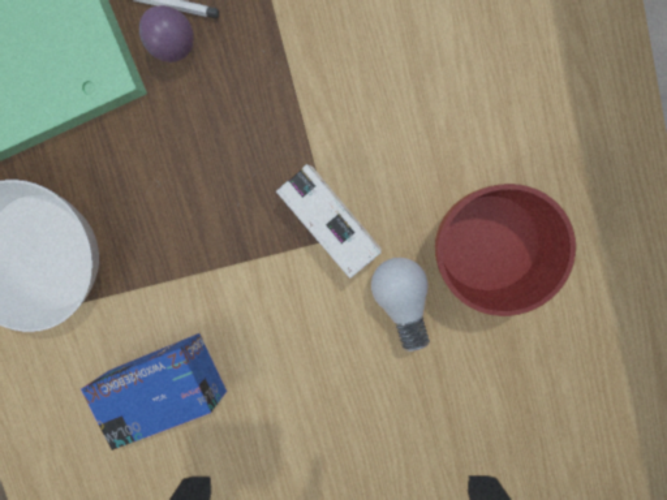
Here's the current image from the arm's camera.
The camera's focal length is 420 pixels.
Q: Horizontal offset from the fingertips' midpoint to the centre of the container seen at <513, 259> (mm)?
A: 116
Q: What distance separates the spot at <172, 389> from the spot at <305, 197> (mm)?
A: 210
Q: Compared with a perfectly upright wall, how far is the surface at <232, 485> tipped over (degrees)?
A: 90
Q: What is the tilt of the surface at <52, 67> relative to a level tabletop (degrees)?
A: 0
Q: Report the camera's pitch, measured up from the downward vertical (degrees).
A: 9
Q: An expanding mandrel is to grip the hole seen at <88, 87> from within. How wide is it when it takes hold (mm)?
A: 12
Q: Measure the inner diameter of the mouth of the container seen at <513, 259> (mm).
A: 95
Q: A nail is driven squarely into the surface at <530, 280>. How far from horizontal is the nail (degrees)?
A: 10
